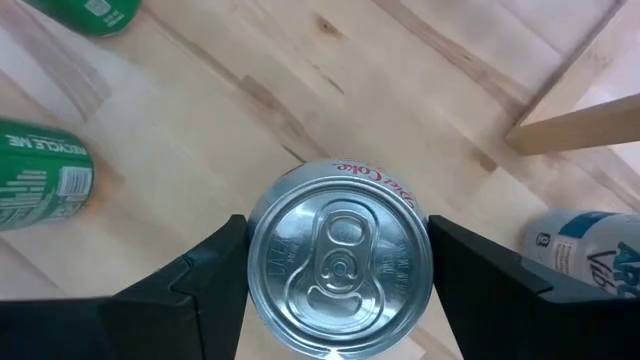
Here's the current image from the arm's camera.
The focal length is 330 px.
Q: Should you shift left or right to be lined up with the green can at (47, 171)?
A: Left
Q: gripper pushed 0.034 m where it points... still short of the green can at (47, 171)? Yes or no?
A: Yes
